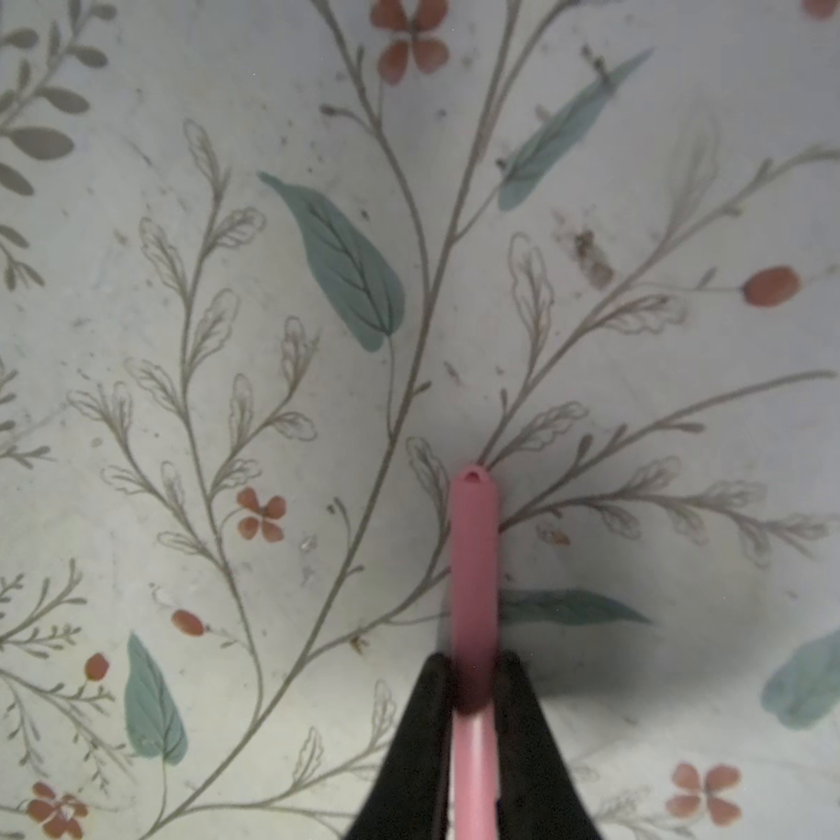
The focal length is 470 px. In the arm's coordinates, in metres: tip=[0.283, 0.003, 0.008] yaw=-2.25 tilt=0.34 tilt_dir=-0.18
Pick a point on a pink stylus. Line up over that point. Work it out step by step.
Pink stylus: at (472, 552)
Where the gripper would land: (481, 675)
Offset right in the image ≈ -0.001 m
Offset up in the image ≈ 0.028 m
Image right, in the arm's axes = (cos(yaw), sin(yaw)) = (cos(-2.25), sin(-2.25)) = (-0.628, -0.778)
Image up, in the arm's axes = (-sin(yaw), cos(yaw)) = (0.778, -0.628)
Move = offset right · image right + offset up · image up = -0.001 · (-0.628, -0.778) + 0.028 · (0.778, -0.628) = (0.022, -0.017) m
New position = tip + move = (0.283, 0.003) + (0.022, -0.017) = (0.305, -0.014) m
Distance to move = √(0.022² + (-0.017)²) = 0.028 m
Lined up before the move (within 0.02 m)? 0.028 ≥ 0.02, so no
